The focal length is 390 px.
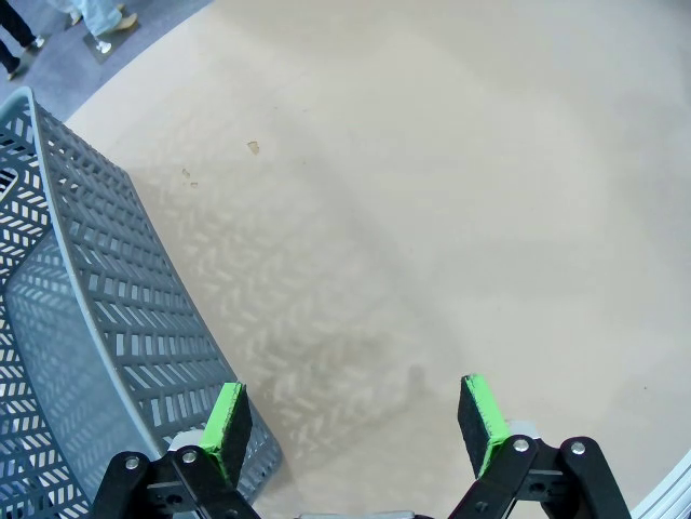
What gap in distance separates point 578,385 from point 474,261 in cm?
11.4

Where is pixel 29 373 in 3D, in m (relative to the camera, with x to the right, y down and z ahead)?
(-0.302, 0.107, 0.277)

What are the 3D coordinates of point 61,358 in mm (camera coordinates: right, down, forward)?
(-250, 85, 274)

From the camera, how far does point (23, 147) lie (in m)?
0.21

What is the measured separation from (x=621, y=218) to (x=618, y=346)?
92 millimetres

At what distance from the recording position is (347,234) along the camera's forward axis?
0.26 meters

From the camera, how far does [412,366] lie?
241mm

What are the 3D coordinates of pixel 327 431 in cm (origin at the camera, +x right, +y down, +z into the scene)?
(-1.1, 11.2, 24.1)

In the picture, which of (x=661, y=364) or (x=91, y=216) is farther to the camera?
(x=661, y=364)

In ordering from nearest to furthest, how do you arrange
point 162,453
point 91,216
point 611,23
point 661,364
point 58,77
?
point 162,453
point 91,216
point 661,364
point 611,23
point 58,77

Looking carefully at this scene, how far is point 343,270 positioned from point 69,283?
24.3 cm

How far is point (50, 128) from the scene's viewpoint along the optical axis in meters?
0.19

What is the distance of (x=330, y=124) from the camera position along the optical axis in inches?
10.87

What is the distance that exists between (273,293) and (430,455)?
151 millimetres

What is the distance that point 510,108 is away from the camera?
26.0 cm

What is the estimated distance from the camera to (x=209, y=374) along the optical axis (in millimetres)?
222

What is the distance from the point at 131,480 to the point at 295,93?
0.28 metres

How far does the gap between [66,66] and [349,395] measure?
2.31 m

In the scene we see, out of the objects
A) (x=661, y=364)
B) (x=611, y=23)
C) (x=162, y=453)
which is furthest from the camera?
(x=611, y=23)

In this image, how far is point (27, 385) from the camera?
0.27 m

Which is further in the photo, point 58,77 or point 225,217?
point 58,77

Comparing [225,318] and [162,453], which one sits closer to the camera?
[162,453]

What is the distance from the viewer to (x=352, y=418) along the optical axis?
24.0 cm
